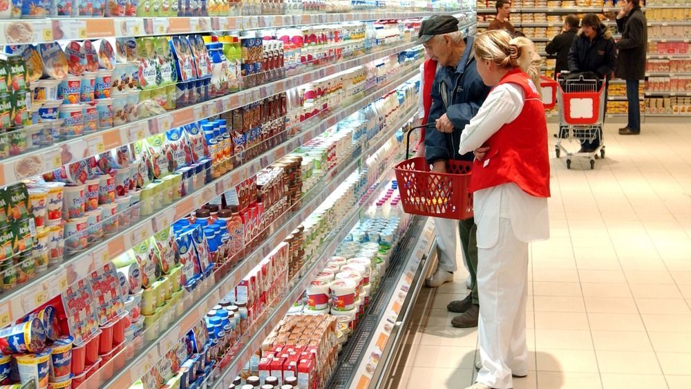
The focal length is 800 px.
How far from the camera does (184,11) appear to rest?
229 centimetres

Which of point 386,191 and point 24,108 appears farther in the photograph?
point 386,191

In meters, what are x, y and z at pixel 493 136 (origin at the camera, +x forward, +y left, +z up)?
(3.69, -0.68, 0.27)

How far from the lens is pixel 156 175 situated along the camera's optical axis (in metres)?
2.27

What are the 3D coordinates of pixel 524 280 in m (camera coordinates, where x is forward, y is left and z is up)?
(3.88, -0.86, -0.41)

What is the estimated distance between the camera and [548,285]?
5.62 metres

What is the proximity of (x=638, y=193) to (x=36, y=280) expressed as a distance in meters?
7.62

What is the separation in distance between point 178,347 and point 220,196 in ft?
2.07

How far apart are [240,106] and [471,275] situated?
276 centimetres

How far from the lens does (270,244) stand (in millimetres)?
2947

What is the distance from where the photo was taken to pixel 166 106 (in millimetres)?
2240

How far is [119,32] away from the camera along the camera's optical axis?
6.02 ft

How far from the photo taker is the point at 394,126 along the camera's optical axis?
5.84 meters

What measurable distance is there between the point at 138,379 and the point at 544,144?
228 cm

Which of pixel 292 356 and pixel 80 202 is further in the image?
pixel 292 356

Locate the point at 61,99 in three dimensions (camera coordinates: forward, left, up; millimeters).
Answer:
(1740, 616, 205)

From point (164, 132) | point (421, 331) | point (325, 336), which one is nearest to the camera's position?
point (164, 132)

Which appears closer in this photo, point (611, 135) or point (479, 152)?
point (479, 152)

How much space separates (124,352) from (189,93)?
32.0 inches

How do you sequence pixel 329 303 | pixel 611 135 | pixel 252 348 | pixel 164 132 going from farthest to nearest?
pixel 611 135 > pixel 329 303 > pixel 252 348 > pixel 164 132

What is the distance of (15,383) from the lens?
1.69 m

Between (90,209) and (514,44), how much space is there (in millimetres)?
2395

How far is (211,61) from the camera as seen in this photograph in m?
2.58
